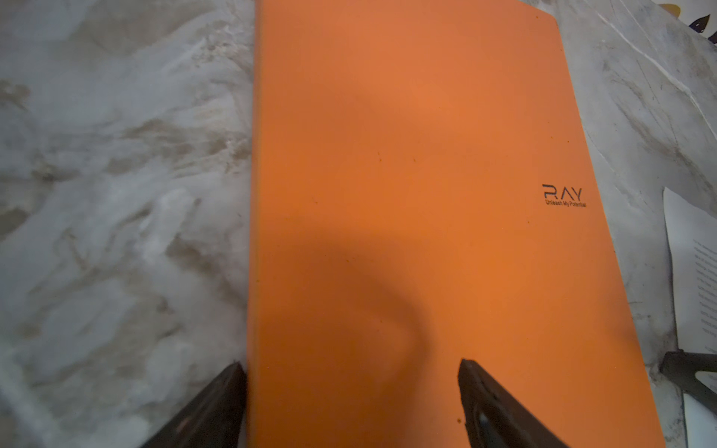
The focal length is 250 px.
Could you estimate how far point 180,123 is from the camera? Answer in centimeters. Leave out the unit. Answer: 10.9
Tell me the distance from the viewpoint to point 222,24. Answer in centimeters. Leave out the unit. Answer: 12.5
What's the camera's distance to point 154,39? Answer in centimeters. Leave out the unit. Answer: 11.4
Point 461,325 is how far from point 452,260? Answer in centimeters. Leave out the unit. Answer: 2.8
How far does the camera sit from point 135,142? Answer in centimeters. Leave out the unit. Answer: 10.3
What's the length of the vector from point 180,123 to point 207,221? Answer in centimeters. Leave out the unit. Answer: 4.3
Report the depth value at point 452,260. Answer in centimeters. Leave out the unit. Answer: 12.1
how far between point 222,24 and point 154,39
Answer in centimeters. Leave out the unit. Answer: 3.1
